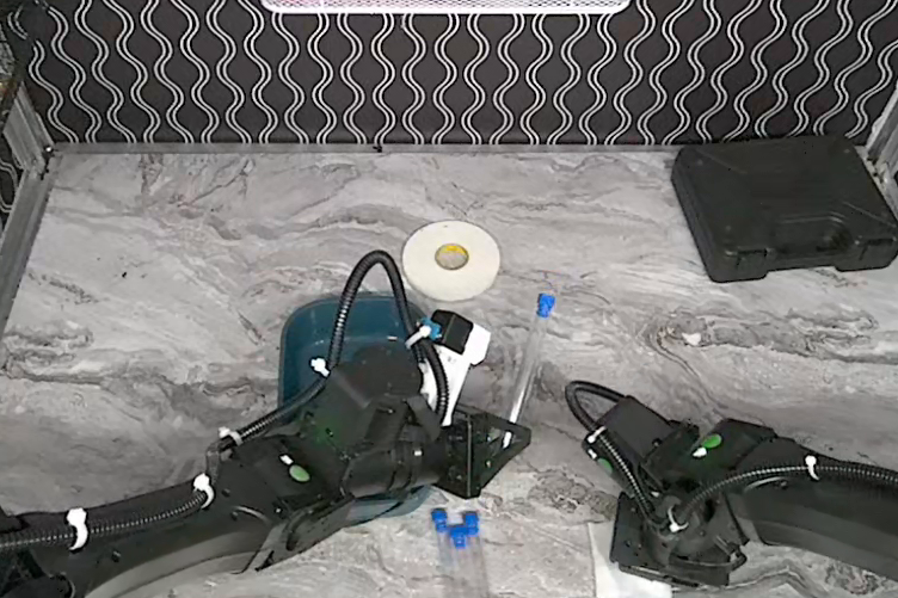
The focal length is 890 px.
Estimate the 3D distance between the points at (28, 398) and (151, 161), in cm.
37.4
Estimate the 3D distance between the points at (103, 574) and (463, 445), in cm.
31.3
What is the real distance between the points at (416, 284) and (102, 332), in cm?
37.6
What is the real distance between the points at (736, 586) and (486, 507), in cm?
25.1
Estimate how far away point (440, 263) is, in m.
1.10
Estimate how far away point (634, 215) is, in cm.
116.9
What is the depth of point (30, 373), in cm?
101.4
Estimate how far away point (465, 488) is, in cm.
71.4
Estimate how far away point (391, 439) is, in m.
0.67
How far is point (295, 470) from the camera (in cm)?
64.4
